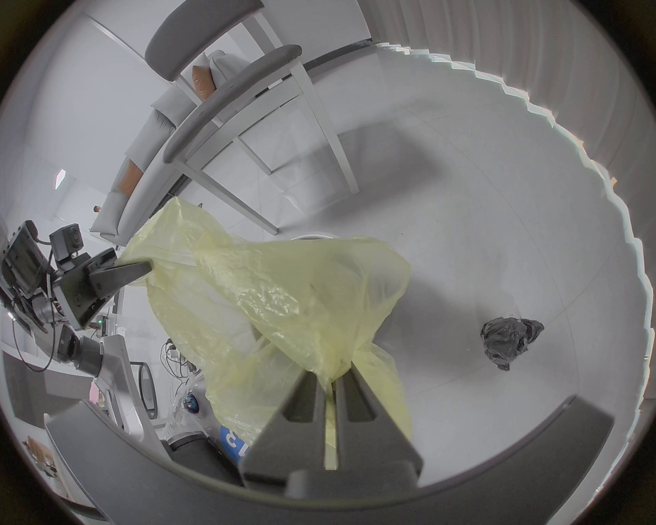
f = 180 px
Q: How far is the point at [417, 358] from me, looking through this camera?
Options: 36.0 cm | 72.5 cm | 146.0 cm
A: 36.0 cm
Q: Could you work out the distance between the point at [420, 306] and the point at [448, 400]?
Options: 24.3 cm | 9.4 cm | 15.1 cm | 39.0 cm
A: 24.3 cm
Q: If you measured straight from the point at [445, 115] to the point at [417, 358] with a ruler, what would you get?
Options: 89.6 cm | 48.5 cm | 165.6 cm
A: 89.6 cm
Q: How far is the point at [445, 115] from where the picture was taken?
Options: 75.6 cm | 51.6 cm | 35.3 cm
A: 51.6 cm
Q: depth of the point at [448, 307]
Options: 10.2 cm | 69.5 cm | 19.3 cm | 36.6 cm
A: 36.6 cm
